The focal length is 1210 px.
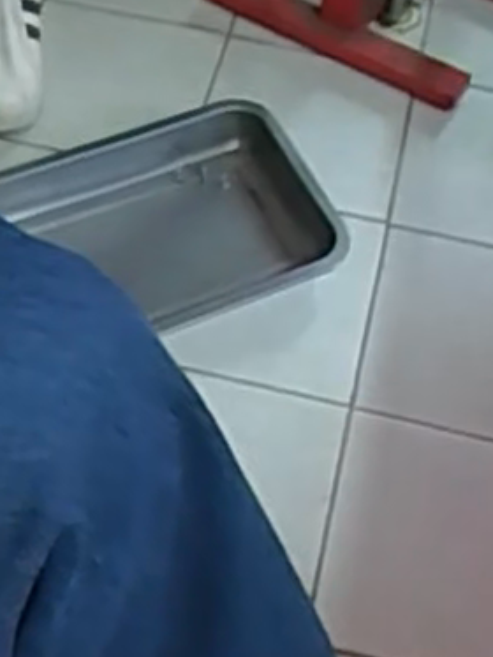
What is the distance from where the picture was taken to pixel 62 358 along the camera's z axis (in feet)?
1.251

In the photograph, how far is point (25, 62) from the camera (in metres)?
1.064

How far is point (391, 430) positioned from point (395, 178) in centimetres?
24.9

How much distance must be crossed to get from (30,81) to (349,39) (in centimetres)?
31.7

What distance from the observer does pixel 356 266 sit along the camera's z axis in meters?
1.031

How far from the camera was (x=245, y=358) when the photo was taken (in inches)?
39.47

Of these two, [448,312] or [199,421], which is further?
[448,312]

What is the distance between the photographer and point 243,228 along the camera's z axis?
107.3cm

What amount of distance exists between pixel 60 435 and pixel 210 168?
0.732 meters

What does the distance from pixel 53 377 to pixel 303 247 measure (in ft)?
2.227

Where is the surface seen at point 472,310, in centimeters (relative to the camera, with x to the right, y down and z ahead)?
(19.5, -1.6, 103.9)

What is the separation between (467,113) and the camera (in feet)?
3.738

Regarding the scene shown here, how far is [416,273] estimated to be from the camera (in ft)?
3.460

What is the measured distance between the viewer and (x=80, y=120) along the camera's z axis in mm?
1141

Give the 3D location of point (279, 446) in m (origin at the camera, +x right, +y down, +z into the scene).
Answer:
(0.026, 0.092, 0.964)

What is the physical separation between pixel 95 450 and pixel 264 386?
61.1cm

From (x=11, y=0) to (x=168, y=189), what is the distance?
222 millimetres

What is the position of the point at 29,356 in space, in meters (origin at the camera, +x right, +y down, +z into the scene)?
(-0.067, 0.008, 0.373)

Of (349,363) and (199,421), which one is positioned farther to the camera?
(349,363)

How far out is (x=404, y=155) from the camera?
1.110 metres
